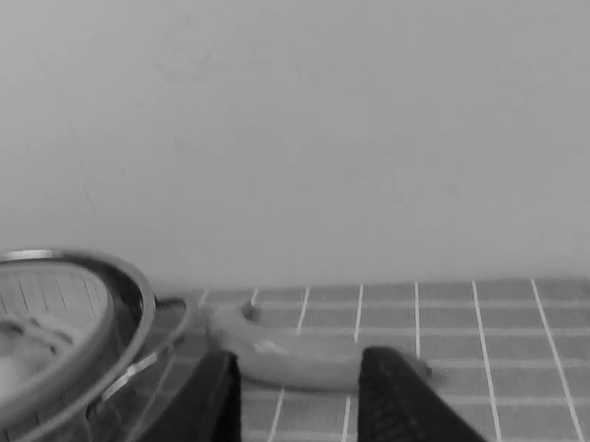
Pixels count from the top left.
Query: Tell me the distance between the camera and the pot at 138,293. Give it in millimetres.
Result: Approx. 506 mm
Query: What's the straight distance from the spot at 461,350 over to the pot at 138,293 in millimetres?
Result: Approx. 245 mm
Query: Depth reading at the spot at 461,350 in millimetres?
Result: Approx. 513 mm
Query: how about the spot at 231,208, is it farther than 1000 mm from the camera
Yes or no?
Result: No
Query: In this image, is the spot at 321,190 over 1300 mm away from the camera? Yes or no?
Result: No
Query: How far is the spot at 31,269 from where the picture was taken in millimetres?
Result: Approx. 549 mm
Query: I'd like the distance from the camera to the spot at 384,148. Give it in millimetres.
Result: Approx. 571 mm
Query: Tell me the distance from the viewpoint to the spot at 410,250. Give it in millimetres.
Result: Approx. 609 mm
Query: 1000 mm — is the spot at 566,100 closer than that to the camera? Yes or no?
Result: Yes
